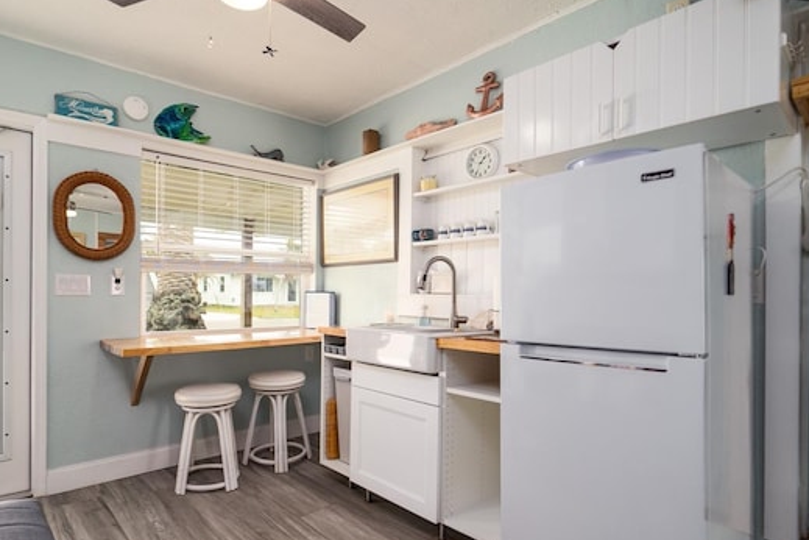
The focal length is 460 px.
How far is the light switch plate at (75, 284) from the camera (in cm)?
275.2
